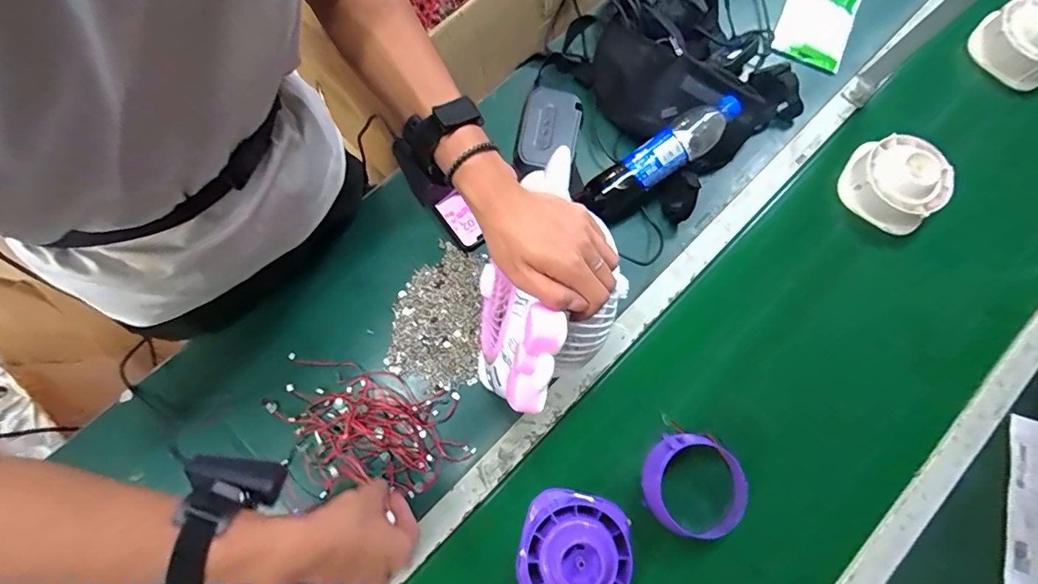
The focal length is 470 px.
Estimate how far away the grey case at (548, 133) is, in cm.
58.5
